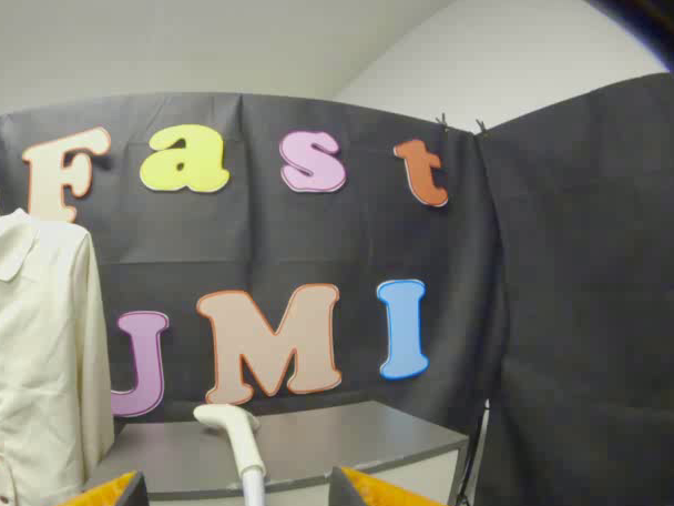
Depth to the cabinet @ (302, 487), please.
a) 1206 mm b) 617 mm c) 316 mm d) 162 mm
c) 316 mm
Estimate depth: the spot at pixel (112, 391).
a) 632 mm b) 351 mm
a) 632 mm
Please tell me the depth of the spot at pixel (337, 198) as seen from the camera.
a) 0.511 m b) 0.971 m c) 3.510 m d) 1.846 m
b) 0.971 m
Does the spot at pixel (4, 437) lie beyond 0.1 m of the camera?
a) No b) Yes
b) Yes
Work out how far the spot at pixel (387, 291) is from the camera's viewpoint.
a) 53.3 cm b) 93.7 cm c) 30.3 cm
b) 93.7 cm
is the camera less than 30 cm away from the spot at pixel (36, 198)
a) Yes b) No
b) No
